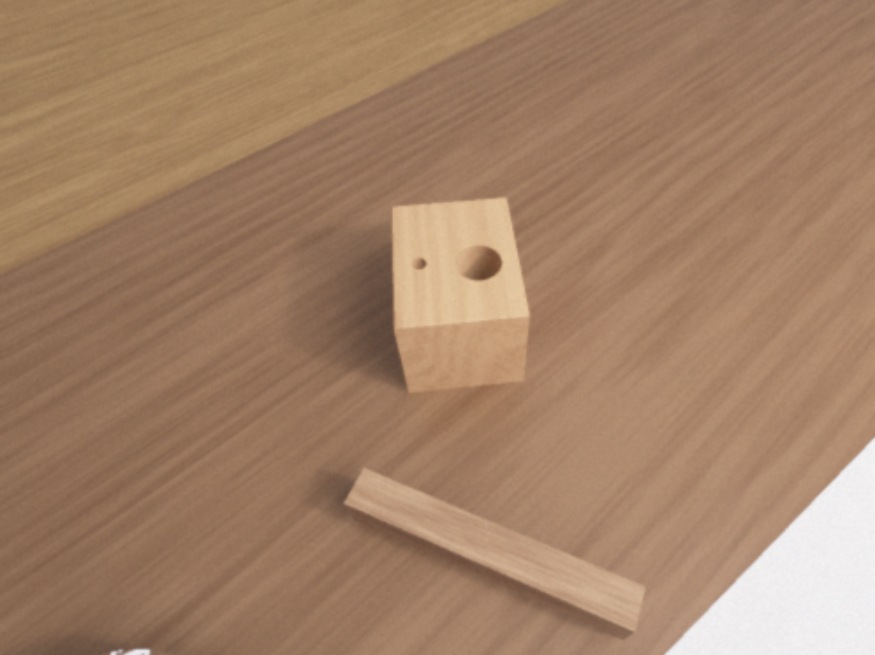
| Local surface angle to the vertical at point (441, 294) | 90 deg |
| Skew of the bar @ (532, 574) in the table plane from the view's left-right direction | 26 deg |
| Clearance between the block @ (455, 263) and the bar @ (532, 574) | 4 cm |
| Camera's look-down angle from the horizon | 54 deg |
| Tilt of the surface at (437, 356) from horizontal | 90 deg |
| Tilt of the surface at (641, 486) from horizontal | 0 deg |
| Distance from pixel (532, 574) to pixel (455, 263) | 12 cm |
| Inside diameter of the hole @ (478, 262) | 2 cm |
